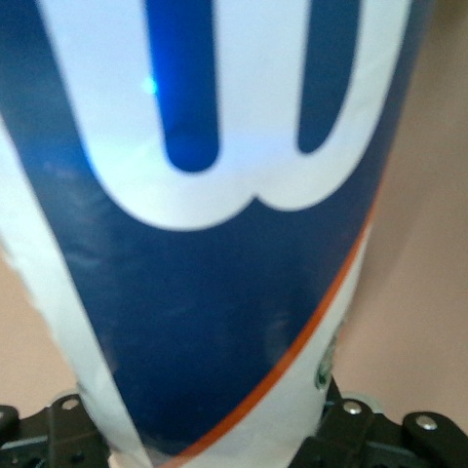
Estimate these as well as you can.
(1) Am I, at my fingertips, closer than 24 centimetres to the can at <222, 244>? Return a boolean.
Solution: true
